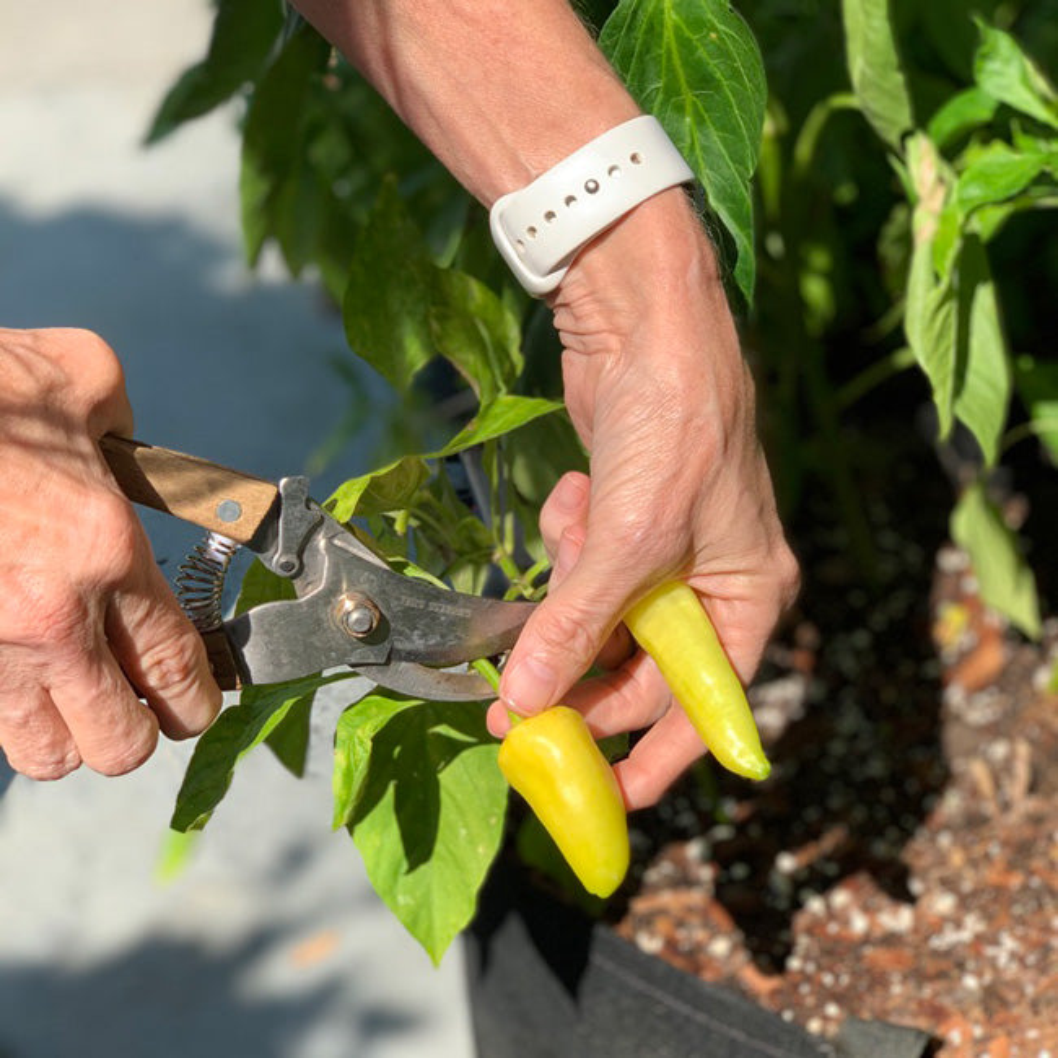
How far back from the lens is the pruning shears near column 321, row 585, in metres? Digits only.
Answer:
0.656
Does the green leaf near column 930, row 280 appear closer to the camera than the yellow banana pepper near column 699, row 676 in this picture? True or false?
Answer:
false
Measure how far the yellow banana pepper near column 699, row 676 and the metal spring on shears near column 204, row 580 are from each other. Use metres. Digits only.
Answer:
0.151
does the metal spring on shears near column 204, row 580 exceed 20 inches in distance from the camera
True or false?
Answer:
true
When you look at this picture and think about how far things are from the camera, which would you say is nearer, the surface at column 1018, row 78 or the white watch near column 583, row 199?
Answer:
white watch near column 583, row 199
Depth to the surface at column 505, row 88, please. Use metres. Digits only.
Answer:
0.647
